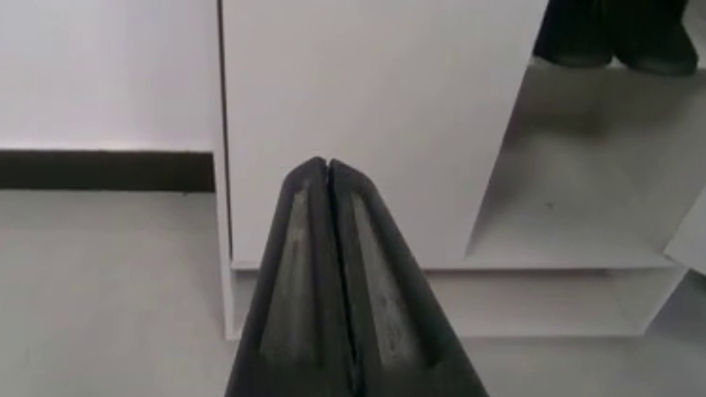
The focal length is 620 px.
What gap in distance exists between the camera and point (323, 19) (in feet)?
1.104

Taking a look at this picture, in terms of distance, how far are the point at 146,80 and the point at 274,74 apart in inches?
9.75

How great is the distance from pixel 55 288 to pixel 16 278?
0.130 feet

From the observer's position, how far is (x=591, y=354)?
1.853 ft

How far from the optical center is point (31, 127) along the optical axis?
56.7cm

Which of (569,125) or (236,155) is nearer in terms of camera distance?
(236,155)

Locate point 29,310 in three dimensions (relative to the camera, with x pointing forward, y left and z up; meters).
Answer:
(0.503, 0.281, -0.098)

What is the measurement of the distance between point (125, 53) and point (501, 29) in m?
0.336

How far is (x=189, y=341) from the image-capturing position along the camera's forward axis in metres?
0.509

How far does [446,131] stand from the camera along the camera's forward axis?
400mm

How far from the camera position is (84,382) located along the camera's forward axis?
46.6 cm

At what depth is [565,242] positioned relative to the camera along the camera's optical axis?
51.3 centimetres

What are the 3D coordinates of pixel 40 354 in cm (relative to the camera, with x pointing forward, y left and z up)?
(47.6, 25.7, -12.8)

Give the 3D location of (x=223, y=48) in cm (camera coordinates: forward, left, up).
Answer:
(33.9, 7.3, 8.4)

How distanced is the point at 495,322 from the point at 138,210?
0.358 metres

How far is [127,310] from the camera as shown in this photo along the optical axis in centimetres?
51.9

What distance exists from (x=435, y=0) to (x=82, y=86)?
1.179 feet

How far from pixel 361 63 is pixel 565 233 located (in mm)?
254

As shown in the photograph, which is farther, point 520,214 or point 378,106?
point 520,214

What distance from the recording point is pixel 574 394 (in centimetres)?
53.1

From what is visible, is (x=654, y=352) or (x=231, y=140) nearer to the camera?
(x=231, y=140)
